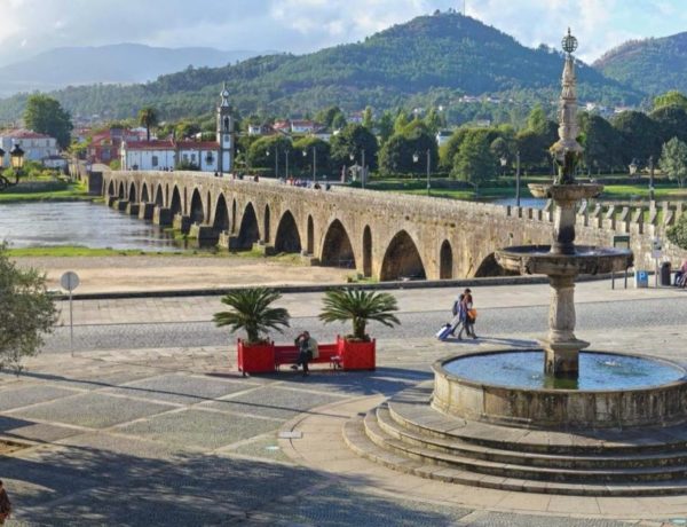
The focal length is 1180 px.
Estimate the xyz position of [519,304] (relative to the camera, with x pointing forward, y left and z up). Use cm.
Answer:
(3338, -498, -115)

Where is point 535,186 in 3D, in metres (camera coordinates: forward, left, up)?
(20.44, -3.33, 1.34)

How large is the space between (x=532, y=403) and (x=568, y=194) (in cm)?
383

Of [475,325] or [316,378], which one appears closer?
[316,378]

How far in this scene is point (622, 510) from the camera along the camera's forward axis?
15.4m

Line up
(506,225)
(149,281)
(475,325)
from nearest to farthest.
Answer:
(475,325) → (506,225) → (149,281)

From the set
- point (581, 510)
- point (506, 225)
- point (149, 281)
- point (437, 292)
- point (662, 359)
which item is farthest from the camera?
point (149, 281)

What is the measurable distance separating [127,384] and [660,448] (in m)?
11.2

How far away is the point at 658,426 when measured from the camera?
1797 cm

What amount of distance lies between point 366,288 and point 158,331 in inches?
330

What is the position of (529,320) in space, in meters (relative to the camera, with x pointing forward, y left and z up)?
(30.64, -4.84, -1.47)

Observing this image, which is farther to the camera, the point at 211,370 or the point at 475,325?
the point at 475,325

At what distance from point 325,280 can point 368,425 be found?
4688cm

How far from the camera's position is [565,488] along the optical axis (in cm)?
1609

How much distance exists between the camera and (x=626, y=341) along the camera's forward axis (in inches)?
1080

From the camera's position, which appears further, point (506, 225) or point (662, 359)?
point (506, 225)

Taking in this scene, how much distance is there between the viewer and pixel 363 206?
2616 inches

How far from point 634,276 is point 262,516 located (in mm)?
23889

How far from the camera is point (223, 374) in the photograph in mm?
24766

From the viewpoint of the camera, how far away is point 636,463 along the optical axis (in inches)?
659

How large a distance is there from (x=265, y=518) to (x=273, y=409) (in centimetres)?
635

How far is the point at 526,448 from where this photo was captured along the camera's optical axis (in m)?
17.1

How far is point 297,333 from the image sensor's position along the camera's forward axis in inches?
1164
